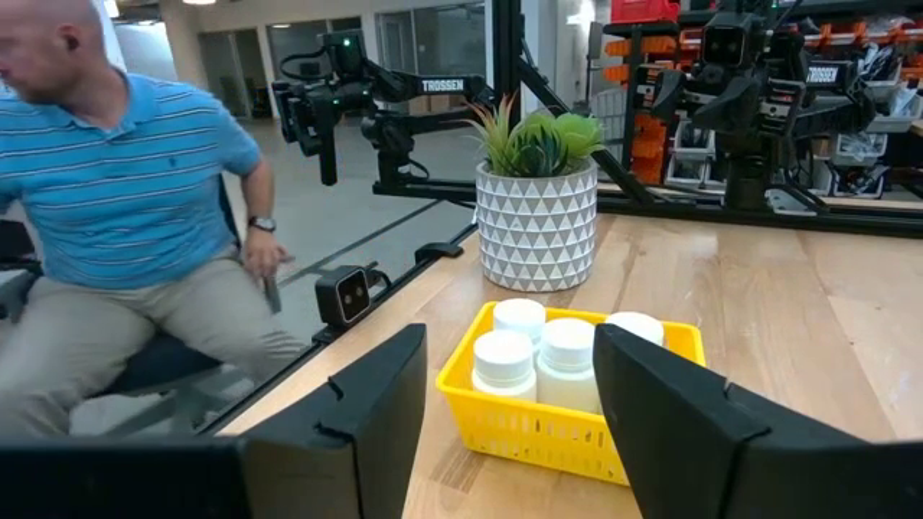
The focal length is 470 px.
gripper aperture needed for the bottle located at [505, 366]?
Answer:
Best guess: 3.4cm.
